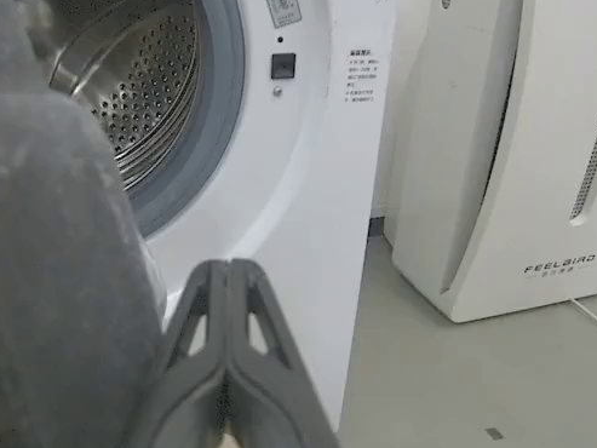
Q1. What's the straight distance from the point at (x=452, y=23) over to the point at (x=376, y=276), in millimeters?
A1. 473 mm

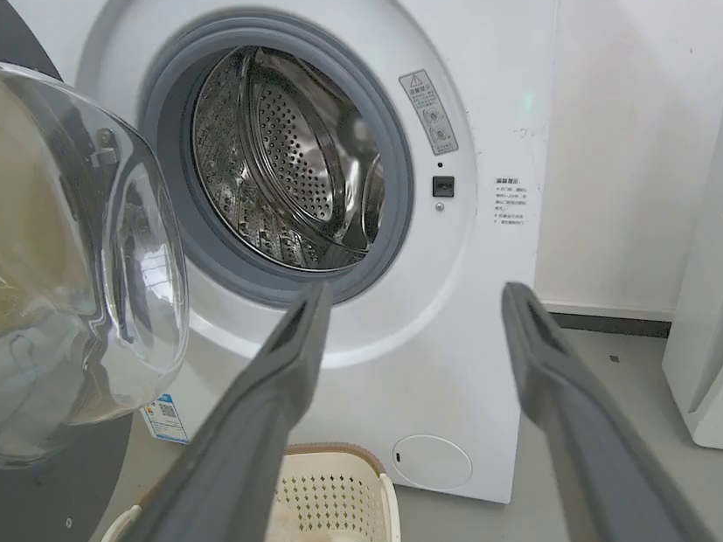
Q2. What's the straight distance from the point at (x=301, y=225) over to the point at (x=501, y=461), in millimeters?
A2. 606 mm

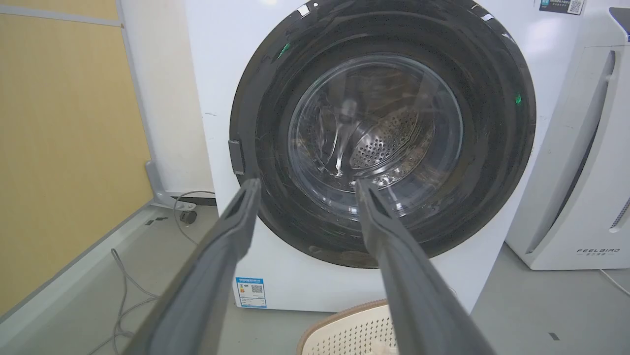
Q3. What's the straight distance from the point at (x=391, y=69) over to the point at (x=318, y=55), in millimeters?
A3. 120 mm

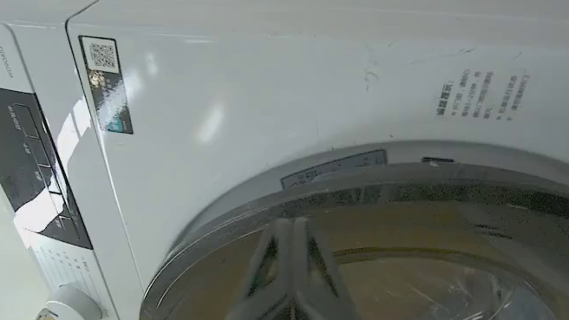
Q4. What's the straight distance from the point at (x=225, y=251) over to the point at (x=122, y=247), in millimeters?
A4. 129 mm

